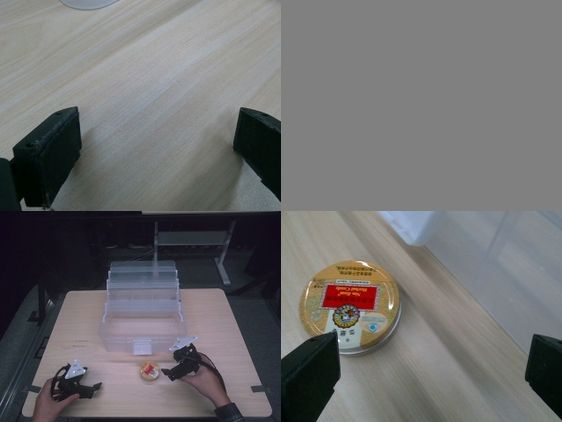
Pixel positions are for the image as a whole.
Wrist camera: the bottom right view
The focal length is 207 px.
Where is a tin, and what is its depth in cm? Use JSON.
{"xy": [349, 306], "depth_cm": 14.3}
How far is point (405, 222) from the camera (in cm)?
13.0
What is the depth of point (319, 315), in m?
0.14
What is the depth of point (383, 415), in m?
0.14
